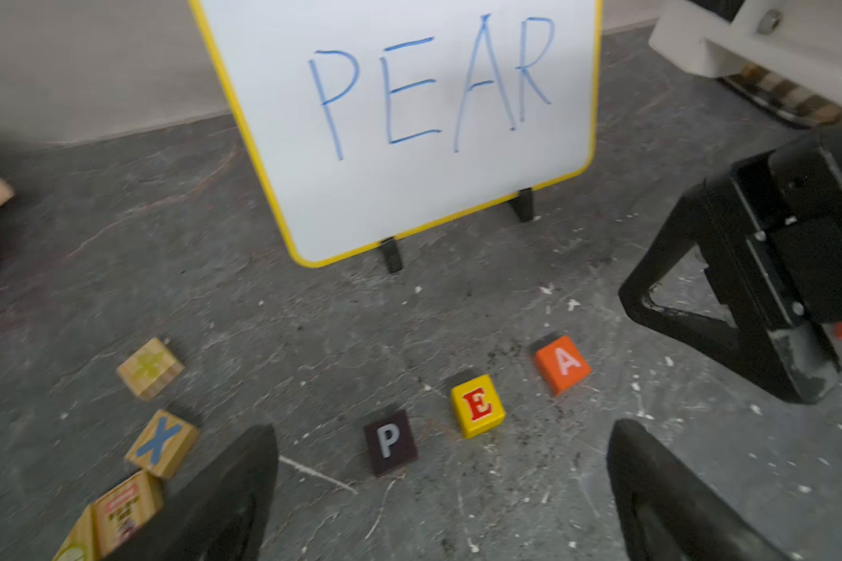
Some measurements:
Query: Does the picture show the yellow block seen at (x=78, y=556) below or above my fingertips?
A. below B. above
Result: A. below
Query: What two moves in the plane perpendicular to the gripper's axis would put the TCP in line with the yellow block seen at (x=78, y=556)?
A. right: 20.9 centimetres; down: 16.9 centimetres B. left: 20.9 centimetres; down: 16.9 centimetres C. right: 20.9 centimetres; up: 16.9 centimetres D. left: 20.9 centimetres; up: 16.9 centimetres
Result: B. left: 20.9 centimetres; down: 16.9 centimetres
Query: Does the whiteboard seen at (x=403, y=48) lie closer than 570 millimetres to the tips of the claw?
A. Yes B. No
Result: A. Yes
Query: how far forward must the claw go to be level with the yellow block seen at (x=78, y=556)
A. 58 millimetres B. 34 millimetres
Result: A. 58 millimetres
